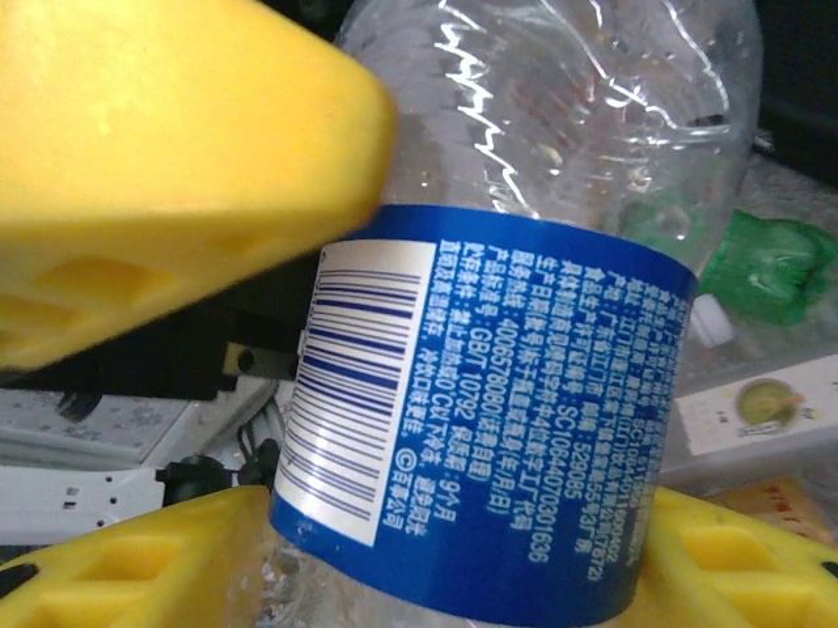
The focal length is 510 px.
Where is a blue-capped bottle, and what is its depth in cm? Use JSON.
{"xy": [466, 474], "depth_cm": 5.7}
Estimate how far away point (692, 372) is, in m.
0.331
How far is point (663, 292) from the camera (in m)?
0.063
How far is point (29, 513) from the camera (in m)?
0.375
